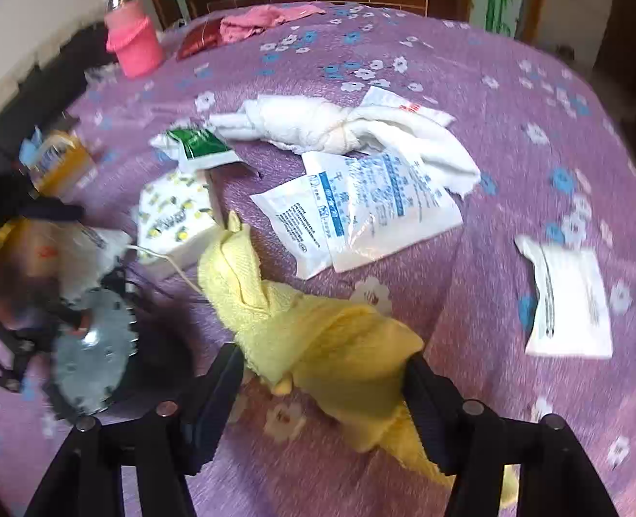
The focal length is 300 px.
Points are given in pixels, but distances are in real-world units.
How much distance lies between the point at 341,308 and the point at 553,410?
0.132 m

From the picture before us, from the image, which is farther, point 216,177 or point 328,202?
point 216,177

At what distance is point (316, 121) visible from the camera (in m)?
0.179

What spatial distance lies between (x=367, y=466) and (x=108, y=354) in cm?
12.0

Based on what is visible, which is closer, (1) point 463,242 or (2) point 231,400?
(2) point 231,400

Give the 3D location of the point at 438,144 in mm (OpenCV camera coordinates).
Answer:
(78, -75, 172)

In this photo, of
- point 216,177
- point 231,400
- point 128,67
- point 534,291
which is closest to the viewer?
point 231,400

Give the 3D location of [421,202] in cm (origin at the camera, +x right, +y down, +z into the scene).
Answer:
(5.8, -3.2, 15.9)

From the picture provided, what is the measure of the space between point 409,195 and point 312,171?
54 millimetres

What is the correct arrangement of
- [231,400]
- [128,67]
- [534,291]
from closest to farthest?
[231,400] → [534,291] → [128,67]

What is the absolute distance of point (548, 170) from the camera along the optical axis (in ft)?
0.572

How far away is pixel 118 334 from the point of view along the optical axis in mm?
97

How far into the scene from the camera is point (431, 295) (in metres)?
0.147

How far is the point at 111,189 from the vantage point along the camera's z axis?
0.217 meters

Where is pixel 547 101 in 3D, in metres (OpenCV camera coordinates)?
(0.280, -0.197, 0.245)

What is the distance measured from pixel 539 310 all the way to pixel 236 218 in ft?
0.605

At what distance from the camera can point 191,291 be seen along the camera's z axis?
160 millimetres

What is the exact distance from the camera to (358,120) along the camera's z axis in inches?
7.12

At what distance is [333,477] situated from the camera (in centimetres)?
10.6

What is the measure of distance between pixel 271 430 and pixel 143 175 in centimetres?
22.2

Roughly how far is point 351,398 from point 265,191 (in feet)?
0.459

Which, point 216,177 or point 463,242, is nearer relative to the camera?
point 463,242

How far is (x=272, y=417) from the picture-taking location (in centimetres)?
12.2
